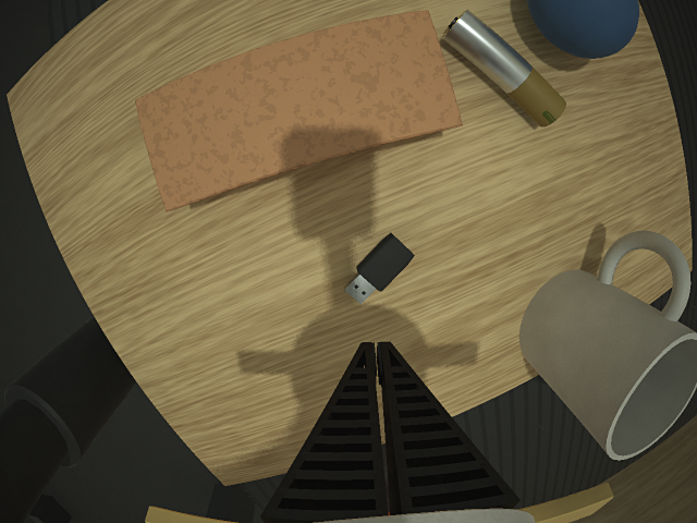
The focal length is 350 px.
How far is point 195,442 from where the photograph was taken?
0.215 metres

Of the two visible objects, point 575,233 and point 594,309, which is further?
point 575,233

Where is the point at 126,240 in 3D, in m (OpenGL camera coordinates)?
(-0.126, 0.012, -0.172)

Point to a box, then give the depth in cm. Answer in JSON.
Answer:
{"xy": [296, 105], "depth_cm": 12.9}

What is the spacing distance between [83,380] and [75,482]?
2.014 metres

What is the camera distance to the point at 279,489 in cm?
7.5

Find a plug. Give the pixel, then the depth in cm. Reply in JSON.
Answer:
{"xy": [379, 268], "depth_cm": 17.4}

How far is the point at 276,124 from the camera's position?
13.1 cm

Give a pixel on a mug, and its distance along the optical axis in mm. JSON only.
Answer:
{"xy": [615, 349], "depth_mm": 122}

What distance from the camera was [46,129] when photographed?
5.87 inches

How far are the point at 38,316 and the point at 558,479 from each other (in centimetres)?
160.0

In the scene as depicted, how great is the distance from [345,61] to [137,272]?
157 millimetres

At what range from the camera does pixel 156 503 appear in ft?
4.251

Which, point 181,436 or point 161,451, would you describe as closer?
point 181,436

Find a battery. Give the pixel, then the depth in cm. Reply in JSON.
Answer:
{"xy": [505, 68], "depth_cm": 13.9}

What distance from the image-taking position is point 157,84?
5.91 inches

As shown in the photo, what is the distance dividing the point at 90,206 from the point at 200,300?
0.290ft

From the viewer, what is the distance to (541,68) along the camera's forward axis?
0.513 feet

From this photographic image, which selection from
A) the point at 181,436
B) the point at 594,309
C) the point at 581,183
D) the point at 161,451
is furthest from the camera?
the point at 161,451

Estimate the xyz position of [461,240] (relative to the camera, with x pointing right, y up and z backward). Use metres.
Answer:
(0.061, 0.011, -0.182)

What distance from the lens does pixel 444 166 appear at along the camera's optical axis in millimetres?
171

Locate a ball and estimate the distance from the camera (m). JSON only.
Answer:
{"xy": [586, 25], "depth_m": 0.108}
